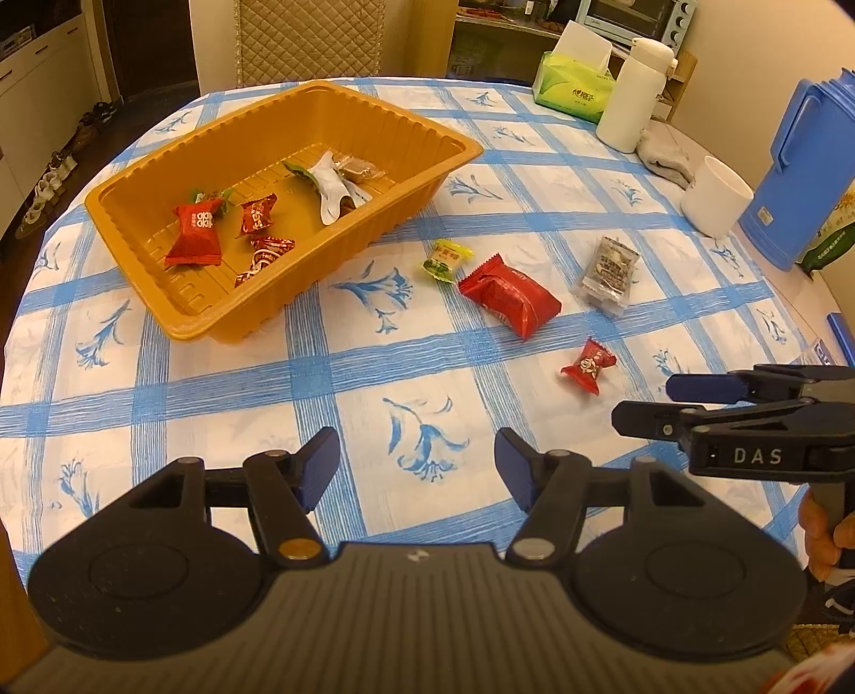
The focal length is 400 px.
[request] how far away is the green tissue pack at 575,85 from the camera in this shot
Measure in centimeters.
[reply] It's roughly 49.4 centimeters from the lens.
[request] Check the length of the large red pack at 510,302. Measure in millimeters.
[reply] My estimate is 62 millimeters.
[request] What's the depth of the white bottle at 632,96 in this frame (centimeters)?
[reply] Its depth is about 42.2 centimeters.
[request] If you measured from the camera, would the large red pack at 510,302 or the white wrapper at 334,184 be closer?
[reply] That would be the large red pack.
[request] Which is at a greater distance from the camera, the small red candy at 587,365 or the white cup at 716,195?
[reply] the white cup
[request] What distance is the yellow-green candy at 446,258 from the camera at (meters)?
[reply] Estimated at 0.295 meters.
